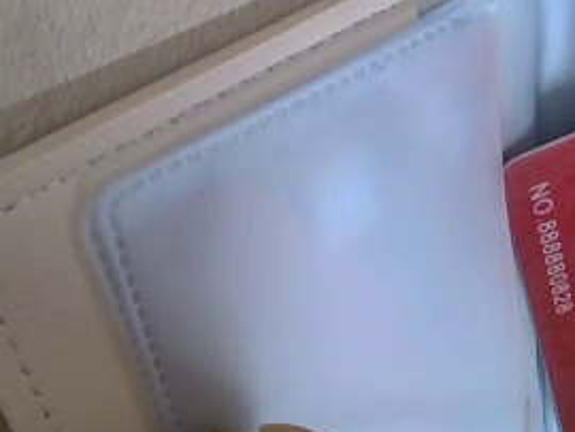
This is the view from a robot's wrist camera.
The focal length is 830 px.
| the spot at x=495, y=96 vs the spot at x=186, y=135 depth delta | 1.0 inches |
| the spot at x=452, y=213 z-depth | 4.3 inches |
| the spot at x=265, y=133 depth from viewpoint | 3.4 inches |
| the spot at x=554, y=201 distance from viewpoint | 4.5 inches |
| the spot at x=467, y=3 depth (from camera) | 3.9 inches |
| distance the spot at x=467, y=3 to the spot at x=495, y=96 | 0.5 inches |
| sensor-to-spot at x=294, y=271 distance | 3.8 inches |
